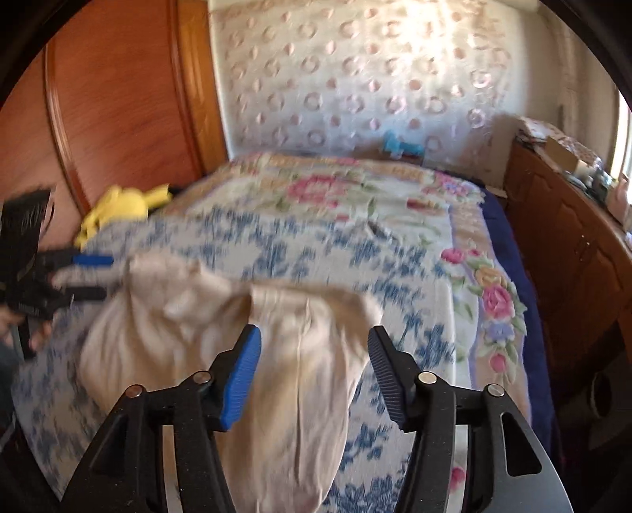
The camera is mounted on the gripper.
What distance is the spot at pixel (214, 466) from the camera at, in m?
0.041
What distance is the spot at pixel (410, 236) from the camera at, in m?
0.718
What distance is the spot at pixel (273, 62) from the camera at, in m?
1.371
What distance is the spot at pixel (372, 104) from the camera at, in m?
1.458
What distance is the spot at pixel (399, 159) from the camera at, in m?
1.499
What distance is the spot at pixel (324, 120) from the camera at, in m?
1.645
